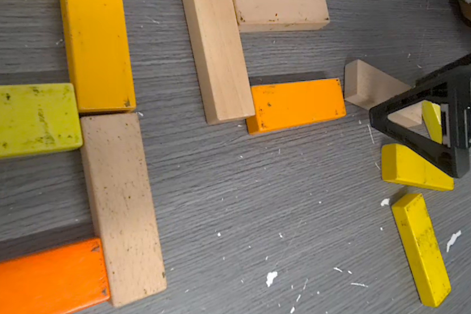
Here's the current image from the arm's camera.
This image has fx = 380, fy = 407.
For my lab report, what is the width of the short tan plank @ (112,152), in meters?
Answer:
I'd say 0.030 m.
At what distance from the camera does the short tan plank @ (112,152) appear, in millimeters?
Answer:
It's about 192 mm away.
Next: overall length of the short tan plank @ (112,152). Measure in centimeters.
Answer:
Best guess, 8.9 cm.
